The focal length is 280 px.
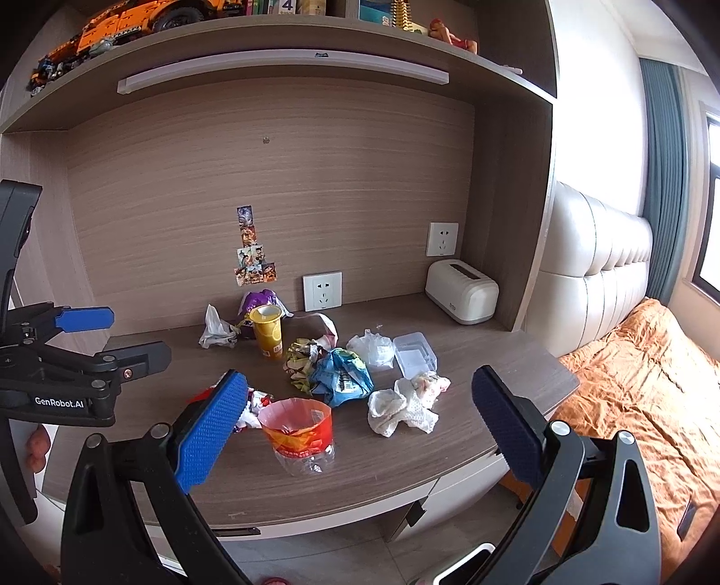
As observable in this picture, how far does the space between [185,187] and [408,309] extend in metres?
0.542

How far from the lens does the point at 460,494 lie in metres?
0.487

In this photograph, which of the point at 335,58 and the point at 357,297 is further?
the point at 357,297

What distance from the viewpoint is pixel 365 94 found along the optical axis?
0.437m

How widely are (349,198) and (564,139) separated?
813 millimetres

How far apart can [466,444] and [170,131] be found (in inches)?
27.60

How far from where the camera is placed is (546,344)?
70.0cm

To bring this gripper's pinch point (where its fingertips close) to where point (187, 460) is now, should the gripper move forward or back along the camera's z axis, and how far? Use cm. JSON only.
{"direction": "back", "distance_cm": 7.0}

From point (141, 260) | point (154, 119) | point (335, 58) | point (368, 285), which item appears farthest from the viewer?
point (368, 285)

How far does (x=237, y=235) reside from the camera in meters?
0.492

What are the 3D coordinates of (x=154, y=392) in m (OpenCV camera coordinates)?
(-0.348, 0.166, 0.355)

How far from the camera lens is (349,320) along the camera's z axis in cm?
58.9

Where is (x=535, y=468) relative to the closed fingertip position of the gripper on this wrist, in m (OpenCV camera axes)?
(0.051, 0.014, -0.073)

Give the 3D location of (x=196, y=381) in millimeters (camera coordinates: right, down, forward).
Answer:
(-275, 146, 394)

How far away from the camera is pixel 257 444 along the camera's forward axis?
1.014ft

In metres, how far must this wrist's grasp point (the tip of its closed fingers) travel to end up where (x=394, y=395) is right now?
0.264

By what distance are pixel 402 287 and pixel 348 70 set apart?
0.503 metres

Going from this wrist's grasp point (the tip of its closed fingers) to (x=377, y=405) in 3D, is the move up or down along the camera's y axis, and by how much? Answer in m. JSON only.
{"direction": "down", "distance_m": 0.112}

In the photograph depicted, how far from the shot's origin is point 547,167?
1.266ft

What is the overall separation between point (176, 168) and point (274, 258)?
0.275 meters

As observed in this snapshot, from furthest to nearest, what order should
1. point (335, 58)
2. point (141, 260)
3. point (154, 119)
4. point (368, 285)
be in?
point (368, 285), point (141, 260), point (154, 119), point (335, 58)

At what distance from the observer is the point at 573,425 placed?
56.7cm

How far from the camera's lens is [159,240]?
432mm

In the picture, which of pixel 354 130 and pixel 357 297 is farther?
pixel 357 297

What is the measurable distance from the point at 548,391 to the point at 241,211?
0.656 metres

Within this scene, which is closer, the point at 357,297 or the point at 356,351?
the point at 356,351

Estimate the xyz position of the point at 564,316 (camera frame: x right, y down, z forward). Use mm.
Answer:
(631, 64, 672)
